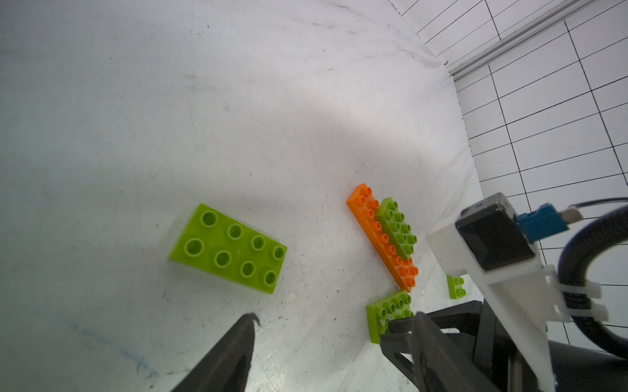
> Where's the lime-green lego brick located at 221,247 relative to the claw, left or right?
Left
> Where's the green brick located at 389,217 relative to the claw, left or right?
Right
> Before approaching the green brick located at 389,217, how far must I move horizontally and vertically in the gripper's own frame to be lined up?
Right: 0.072m; down: 0.037m
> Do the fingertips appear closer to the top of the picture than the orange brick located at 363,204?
No
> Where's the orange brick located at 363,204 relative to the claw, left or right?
Right
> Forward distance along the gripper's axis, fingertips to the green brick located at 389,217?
0.138m
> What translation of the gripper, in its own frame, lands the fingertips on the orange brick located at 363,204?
Right: 0.042m; down: 0.021m; forward: 0.134m
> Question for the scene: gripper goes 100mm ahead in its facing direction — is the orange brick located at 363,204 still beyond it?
Yes
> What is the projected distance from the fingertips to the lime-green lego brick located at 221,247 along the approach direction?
0.040m
